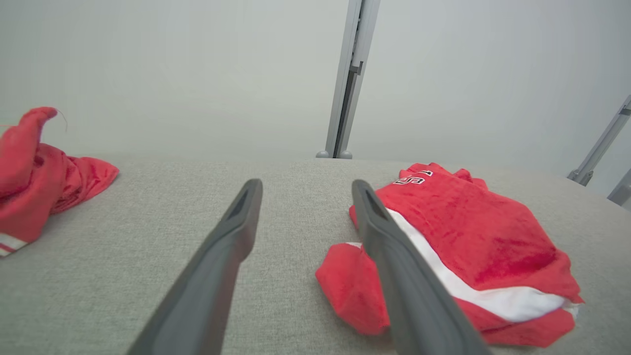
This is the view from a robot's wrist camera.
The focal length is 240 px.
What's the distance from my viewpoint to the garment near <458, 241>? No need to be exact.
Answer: 21 centimeters
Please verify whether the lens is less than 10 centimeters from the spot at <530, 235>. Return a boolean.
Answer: False
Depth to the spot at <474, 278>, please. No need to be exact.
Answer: 19 centimeters
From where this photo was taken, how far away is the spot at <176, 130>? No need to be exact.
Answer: 63 centimeters
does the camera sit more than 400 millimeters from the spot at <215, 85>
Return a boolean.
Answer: True
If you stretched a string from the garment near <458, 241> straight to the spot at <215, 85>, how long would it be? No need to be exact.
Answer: 60 centimeters
